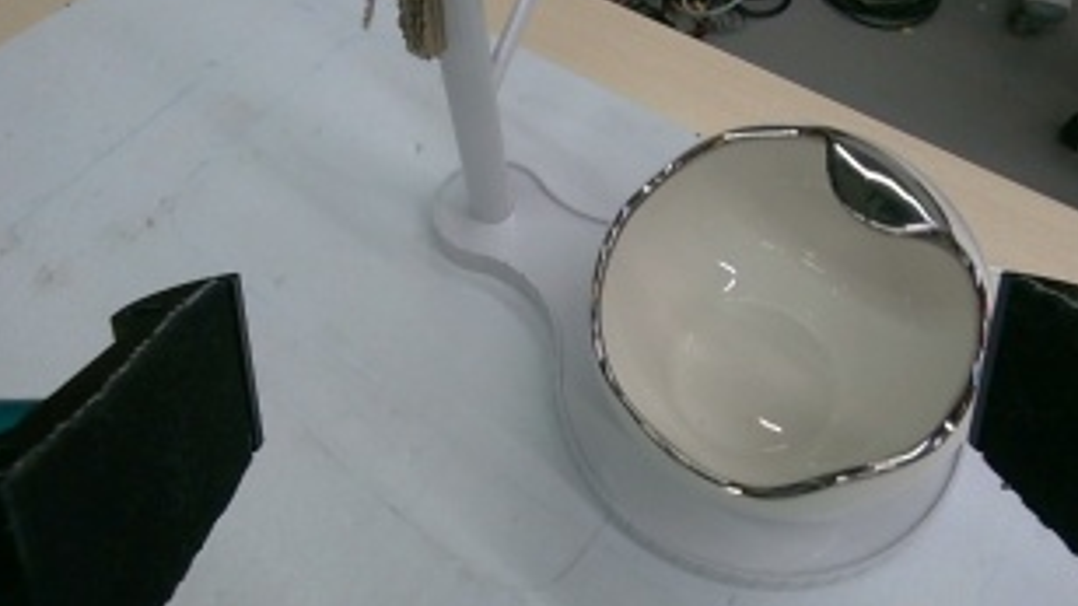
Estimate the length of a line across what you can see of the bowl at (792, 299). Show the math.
Real size ≈ 16.3 cm
Edges: (749, 578), (815, 131)
Apparent size = √((815 - 749)² + (578 - 131)²) = 452 px
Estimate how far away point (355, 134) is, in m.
0.419
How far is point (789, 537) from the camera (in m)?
0.283
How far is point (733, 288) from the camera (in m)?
0.321
